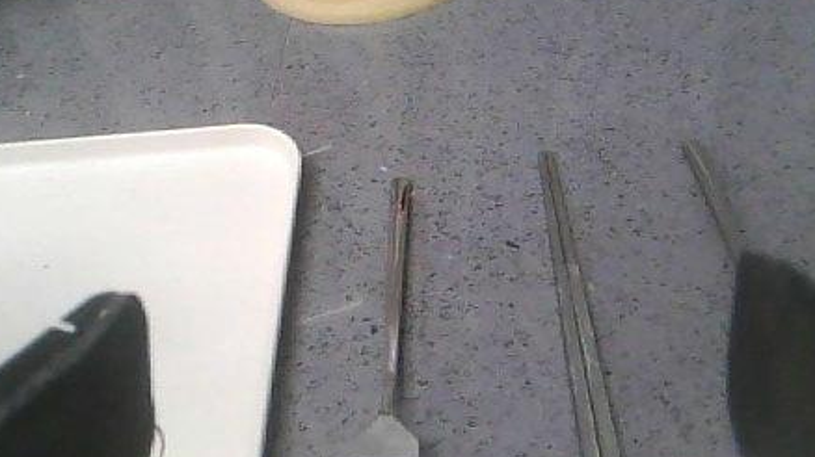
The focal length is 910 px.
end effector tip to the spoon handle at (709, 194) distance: 322 mm.
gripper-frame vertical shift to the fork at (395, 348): 148 mm down.
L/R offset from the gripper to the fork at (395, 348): 17 mm left.
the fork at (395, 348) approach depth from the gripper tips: 207 mm.
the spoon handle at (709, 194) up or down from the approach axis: Down.
